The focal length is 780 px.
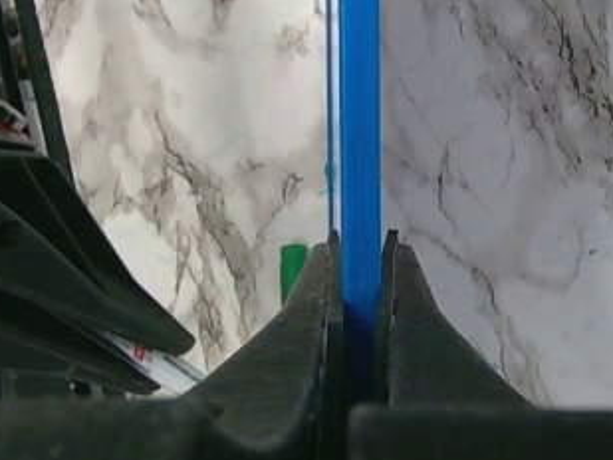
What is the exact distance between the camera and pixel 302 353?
9.5 centimetres

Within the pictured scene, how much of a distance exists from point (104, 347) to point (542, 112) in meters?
0.17

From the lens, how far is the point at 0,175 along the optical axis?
224mm

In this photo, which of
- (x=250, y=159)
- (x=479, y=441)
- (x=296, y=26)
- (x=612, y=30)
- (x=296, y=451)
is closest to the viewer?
(x=479, y=441)

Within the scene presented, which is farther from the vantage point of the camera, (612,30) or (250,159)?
(250,159)

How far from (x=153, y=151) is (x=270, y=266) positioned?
0.268 feet

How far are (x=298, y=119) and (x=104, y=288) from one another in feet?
0.40

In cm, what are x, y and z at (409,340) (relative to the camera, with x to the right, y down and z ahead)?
(1.3, 1.4, 9.8)

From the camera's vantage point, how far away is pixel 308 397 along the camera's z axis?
82 millimetres

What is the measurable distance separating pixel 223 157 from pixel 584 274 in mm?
165

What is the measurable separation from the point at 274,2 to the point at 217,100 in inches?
2.02

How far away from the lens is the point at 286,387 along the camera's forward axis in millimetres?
85

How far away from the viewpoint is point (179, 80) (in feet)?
1.19

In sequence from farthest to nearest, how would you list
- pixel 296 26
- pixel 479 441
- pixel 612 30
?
1. pixel 296 26
2. pixel 612 30
3. pixel 479 441

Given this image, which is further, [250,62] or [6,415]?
[250,62]

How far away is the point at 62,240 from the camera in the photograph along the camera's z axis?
0.24m

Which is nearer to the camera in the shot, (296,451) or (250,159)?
(296,451)

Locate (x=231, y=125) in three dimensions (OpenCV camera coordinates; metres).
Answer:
(-0.033, -0.046, 0.349)

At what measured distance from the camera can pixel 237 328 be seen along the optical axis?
1.184 feet

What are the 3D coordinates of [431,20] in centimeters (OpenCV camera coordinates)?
(4.8, -8.1, 29.2)

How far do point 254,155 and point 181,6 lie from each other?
0.08 m

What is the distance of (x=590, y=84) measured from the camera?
263 mm

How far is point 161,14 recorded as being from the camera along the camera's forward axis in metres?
0.36
